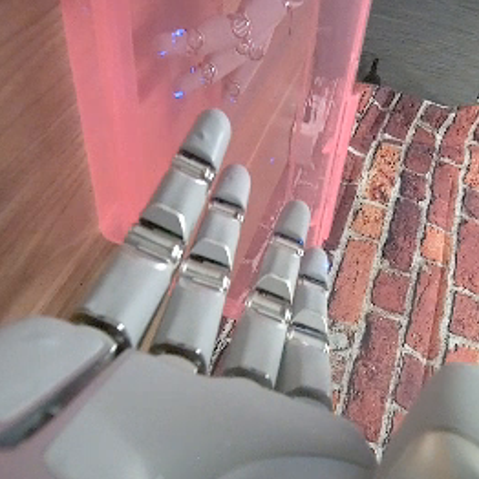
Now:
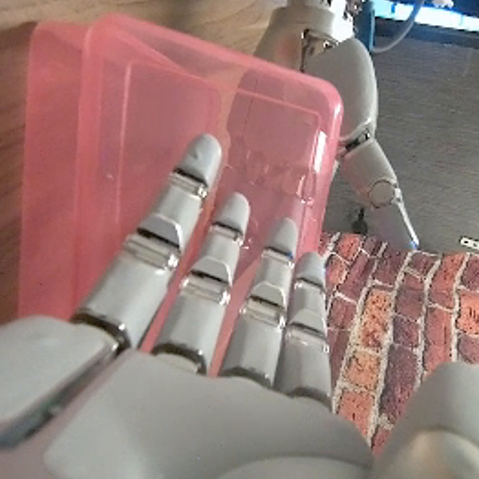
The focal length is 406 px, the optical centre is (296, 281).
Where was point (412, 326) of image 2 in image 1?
[419, 180]
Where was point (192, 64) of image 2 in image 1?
out of view
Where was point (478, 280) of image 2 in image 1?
out of view
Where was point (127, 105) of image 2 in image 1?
out of view
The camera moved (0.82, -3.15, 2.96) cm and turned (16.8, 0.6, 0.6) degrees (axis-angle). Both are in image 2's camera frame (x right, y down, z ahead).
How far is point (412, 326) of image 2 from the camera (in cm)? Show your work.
Same point in image 1: (419, 180)
Lens distortion: small, but non-square pixels can throw off triangulation
Estimated depth ≈ 89.4 cm
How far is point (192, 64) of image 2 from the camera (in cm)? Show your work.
Same point in image 1: out of view, so can't triangulate
Estimated depth ≈ 14.5 cm
